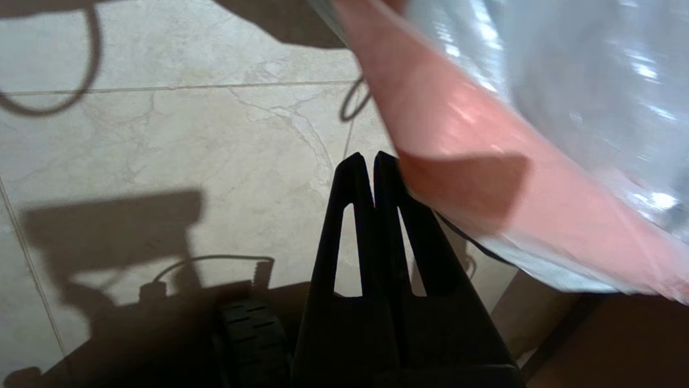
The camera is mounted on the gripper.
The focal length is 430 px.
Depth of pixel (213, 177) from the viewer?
0.409 metres
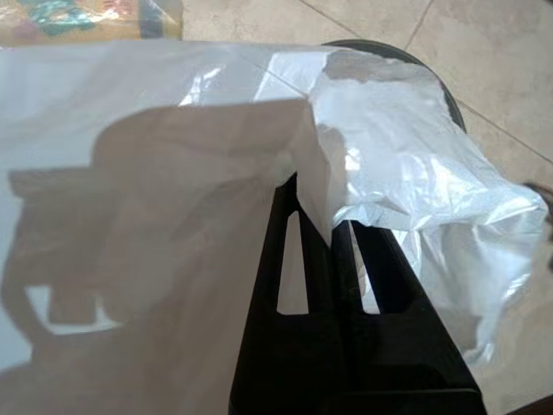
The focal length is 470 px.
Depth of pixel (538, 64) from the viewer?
0.565 metres
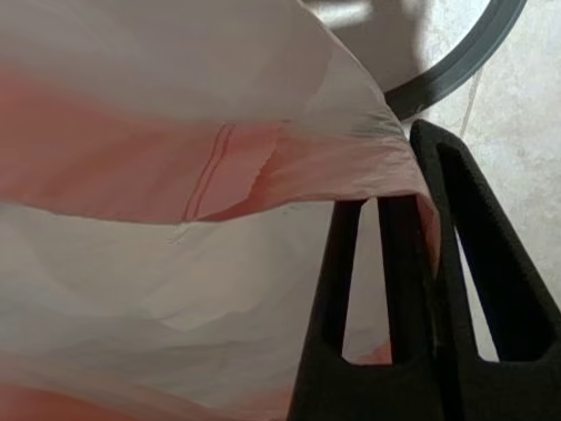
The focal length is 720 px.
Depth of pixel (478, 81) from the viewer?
0.478 metres
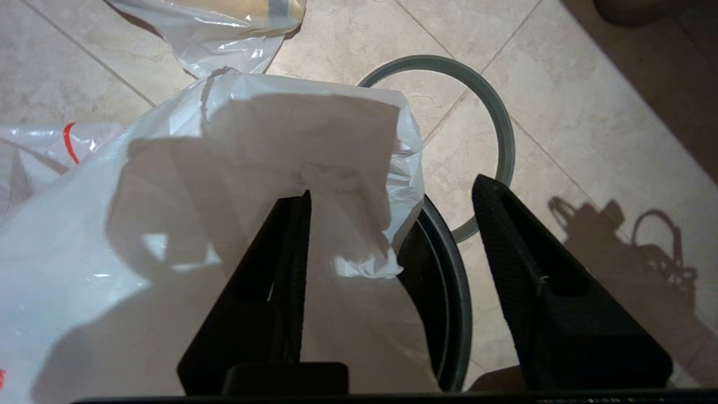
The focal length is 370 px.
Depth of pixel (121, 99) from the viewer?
0.402 metres
